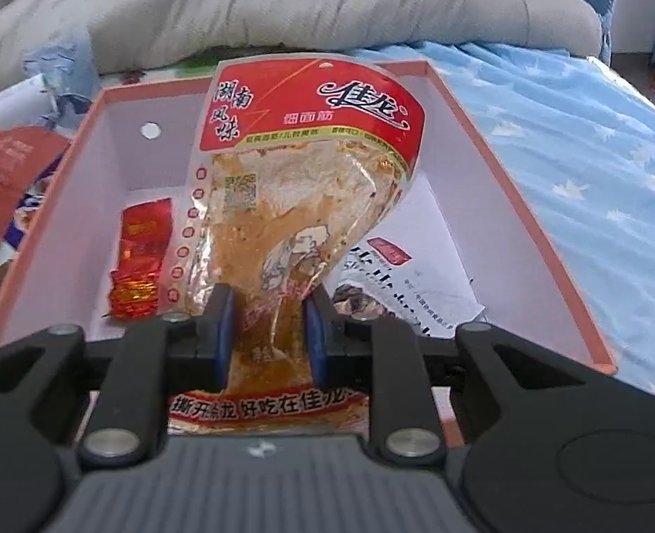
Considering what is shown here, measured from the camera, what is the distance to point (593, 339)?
0.224 m

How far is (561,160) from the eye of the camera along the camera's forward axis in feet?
1.686

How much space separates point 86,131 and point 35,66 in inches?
12.98

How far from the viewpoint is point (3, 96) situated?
0.503m

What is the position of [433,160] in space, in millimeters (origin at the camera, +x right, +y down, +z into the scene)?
(100, -96, 467)

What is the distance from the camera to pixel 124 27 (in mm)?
630

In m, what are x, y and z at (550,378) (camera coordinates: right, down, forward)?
(0.037, 0.020, 0.079)

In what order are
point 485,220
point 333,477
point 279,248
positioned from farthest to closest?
point 485,220 > point 279,248 > point 333,477

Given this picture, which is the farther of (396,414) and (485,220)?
(485,220)

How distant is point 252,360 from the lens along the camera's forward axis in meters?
0.131

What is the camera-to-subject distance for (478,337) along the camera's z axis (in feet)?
0.303

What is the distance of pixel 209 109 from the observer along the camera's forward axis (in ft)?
0.610

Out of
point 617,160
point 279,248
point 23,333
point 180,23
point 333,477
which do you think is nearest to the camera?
point 333,477

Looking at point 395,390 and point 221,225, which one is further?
point 221,225

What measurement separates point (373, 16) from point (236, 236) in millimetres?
635

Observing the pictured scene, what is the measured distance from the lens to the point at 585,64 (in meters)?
0.679

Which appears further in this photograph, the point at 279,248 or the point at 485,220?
the point at 485,220

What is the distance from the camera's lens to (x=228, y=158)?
0.555 ft

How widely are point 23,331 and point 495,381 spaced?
0.273m

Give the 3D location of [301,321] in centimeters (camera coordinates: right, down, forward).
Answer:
(-0.7, 1.4, 13.1)

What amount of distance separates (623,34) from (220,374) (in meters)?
2.317

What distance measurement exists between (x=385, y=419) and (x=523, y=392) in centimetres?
2.1

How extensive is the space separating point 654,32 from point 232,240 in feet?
7.915
